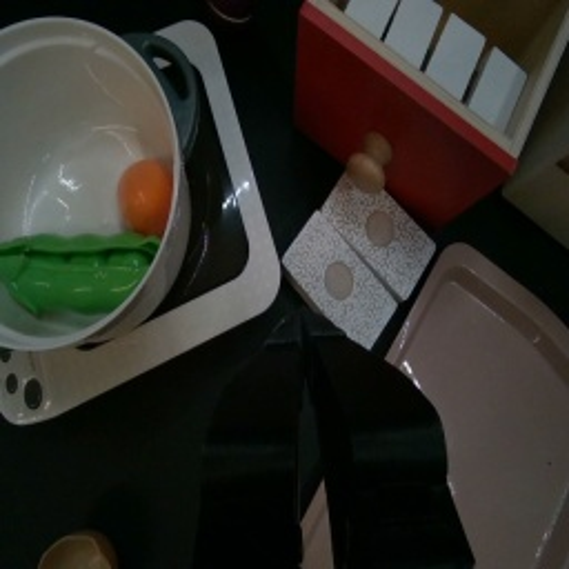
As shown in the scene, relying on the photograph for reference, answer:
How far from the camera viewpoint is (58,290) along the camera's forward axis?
196 millimetres

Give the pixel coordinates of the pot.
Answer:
(90,190)
